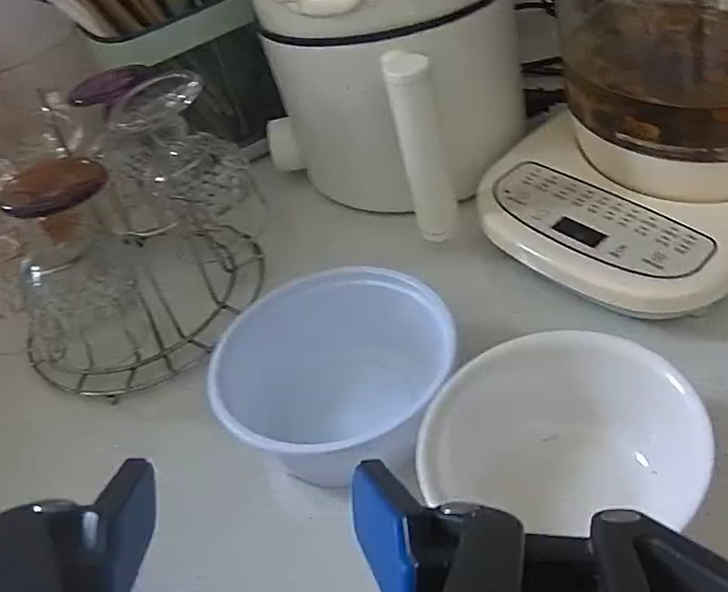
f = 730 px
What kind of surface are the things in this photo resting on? They are resting on a light-colored countertop.
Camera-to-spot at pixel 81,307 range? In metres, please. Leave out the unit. 0.370
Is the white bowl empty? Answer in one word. Yes
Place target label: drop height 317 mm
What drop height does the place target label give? The label gives a drop height of 317 mm.
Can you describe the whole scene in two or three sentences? Two empty bowls, one pale blue and one white, sit side by side on a light countertop, with dark gripper fingers at the bottom edge. Behind them are a cream-colored pot with a handle and a glass kettle of brown liquid on a base with a control panel. On the left, several glass cups rest upside down on a round wire rack.
